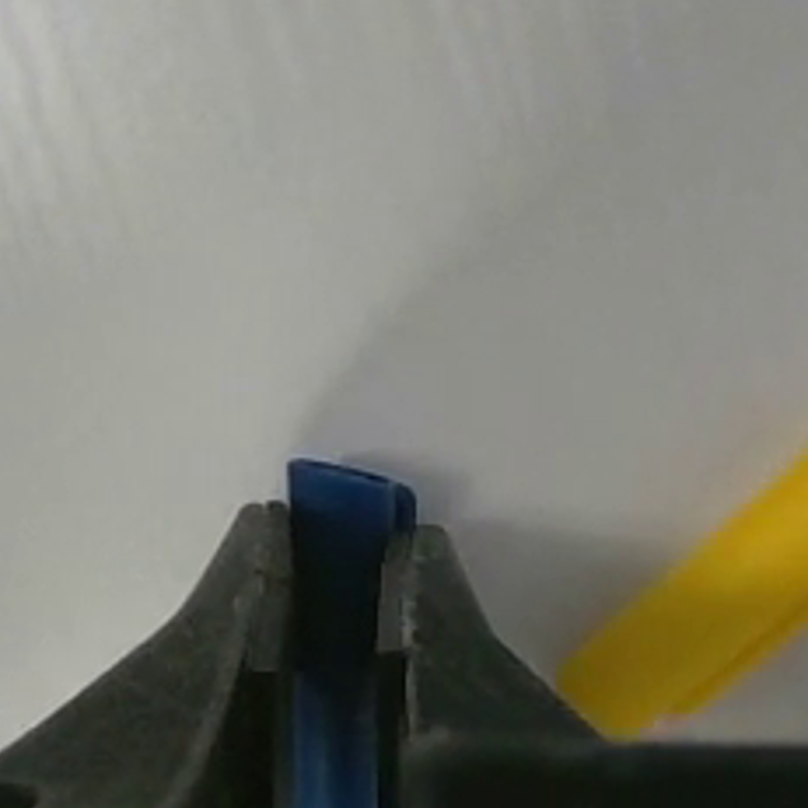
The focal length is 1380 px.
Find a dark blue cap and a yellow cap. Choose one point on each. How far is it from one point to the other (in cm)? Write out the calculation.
Dark blue cap: pixel (344, 498), depth ≈ 14.6 cm
Yellow cap: pixel (739, 585), depth ≈ 14.2 cm
Difference in the image plane ≈ 4.2 cm
Depth difference = 14.6 - 14.2 = 0.4 cm
Total distance = √(difference in the image plane² + depth difference²) = √(4.2² + 0.4²) = 4.2 cm
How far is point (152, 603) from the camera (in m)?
0.16
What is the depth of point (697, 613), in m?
0.14
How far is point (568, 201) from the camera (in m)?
0.14
